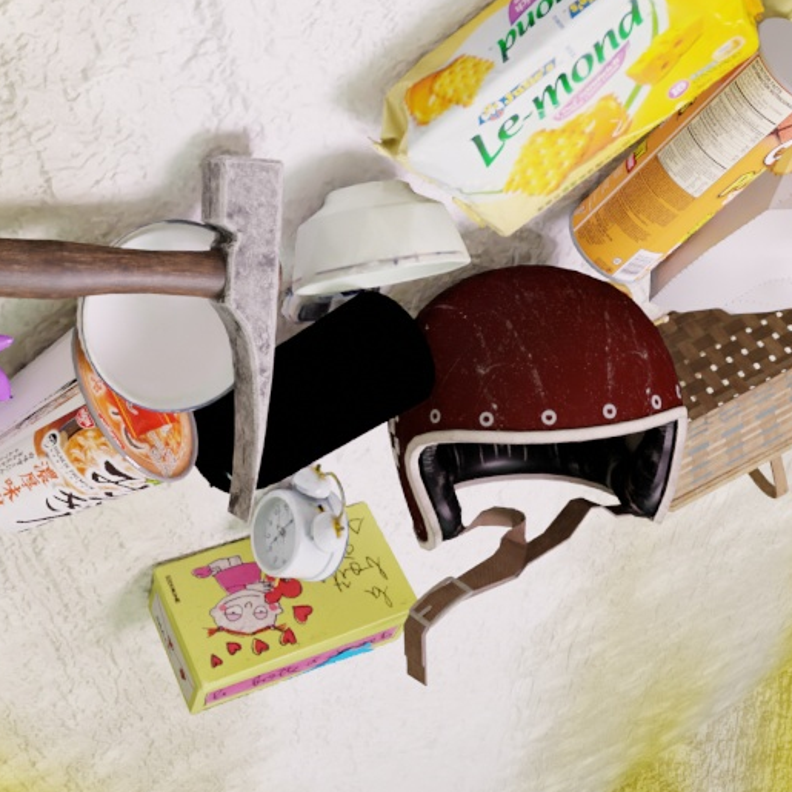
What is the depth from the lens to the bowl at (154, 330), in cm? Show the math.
Opposite edges: (159, 221), (159, 411)
Real size parallel to the image plane ≈ 11.9 cm
Size in the image = 411 - 221 = 190 px
Focal length ≈ 1410 px
Depth = focal length * real size / size in the image = 1410 * 11.9 / 190 = 88.3 cm
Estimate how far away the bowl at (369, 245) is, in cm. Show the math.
Opposite edges: (291, 282), (467, 247)
Real size parallel to the image plane ≈ 11.7 cm
Size in the image = sqrt((467 - 291)^2 + (282 - 247)^2) = 179 px
Depth = focal length * real size / size in the image = 1410 * 11.7 / 179 = 92.2 cm
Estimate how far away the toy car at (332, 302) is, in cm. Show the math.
Opposite edges: (287, 293), (380, 292)
Real size parallel to the image plane ≈ 6.7 cm
Size in the image = sqrt((380 - 287)^2 + (293 - 292)^2) = 93 px
Depth = focal length * real size / size in the image = 1410 * 6.7 / 93 = 101.6 cm
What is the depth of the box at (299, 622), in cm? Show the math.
Opposite edges: (162, 643), (396, 558)
Real size parallel to the image plane ≈ 22.7 cm
Size in the image = sqrt((396 - 162)^2 + (643 - 558)^2) = 249 px
Depth = focal length * real size / size in the image = 1410 * 22.7 / 249 = 128.5 cm
